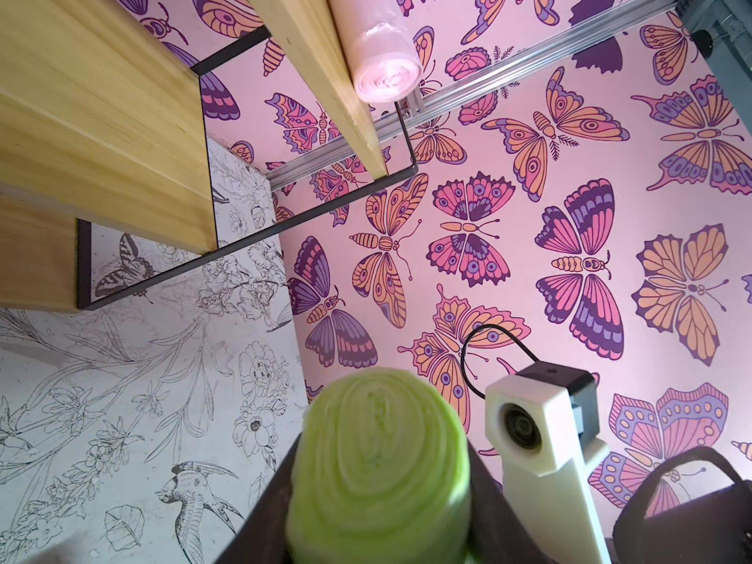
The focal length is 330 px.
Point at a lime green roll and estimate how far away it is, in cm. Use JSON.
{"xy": [382, 496], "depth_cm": 6.5}
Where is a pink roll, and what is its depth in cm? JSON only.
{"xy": [382, 57], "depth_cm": 21.8}
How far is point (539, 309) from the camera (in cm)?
64.0
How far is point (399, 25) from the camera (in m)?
0.226
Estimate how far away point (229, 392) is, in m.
0.496
